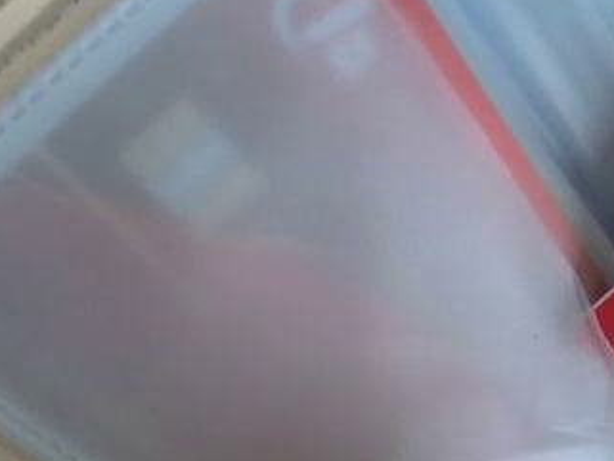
The depth of the point at [486, 391] is 3.7 in.
The real-world distance between the point at [486, 391] and the point at [320, 159] is approximately 1.5 in.
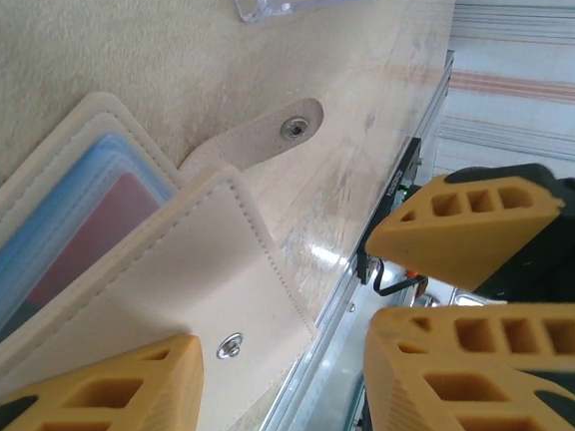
The depth of the point at [366, 134] is 12.3 in.
The real-world distance between the point at [275, 201] and the point at [539, 36] is approximately 21.8 in.
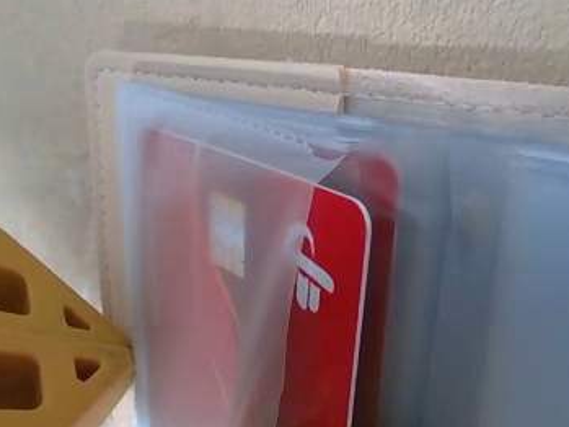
The depth of the point at [305, 390] is 3.4 in.
The real-world distance between the point at [256, 295] and the point at [481, 61] is approximately 1.9 in.
